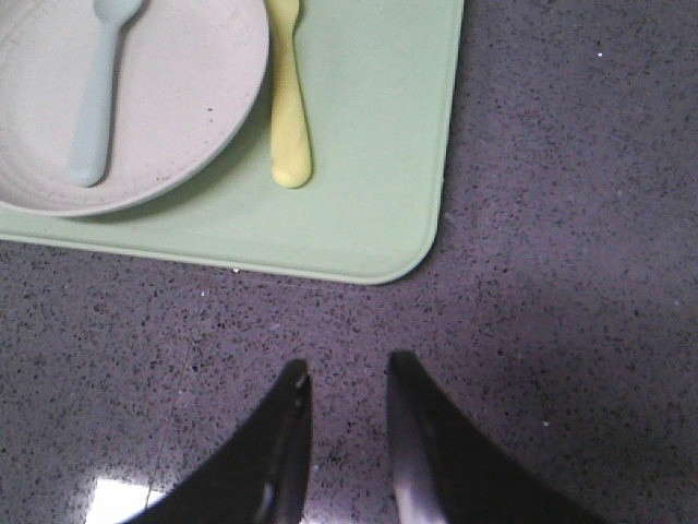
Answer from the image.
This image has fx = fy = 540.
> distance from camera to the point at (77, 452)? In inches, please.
It's roughly 10.3 inches from the lens.
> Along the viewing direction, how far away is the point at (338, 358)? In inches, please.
I'd say 10.4 inches.
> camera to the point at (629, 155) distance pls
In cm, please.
Roughly 28.4 centimetres.
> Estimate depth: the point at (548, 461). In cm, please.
Roughly 24.0 centimetres from the viewpoint.
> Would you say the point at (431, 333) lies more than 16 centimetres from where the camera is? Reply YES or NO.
YES.
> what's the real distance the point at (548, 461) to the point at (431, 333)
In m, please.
Roughly 0.075 metres in a straight line.
